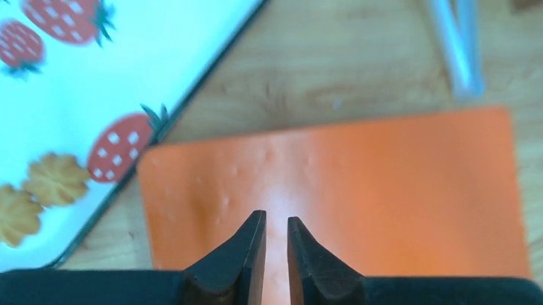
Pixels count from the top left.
Would the scalloped golden cookie at (x=56, y=176) go between two walls 3.2 inches apart? Answer yes or no.
Answer:
Yes
